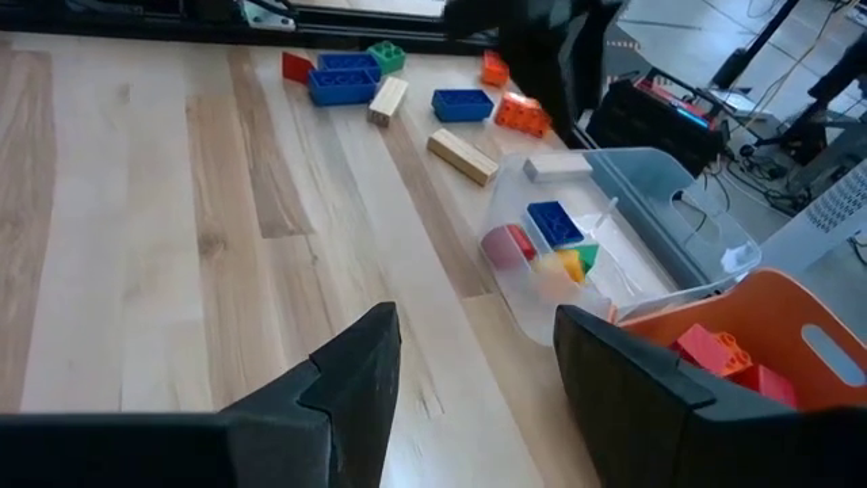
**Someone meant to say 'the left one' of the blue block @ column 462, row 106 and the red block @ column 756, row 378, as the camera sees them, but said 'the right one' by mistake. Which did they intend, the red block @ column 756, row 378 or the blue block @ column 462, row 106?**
the blue block

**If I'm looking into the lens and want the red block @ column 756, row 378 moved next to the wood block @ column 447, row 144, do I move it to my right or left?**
right

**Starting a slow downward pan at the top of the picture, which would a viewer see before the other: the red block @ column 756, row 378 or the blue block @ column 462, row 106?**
the blue block

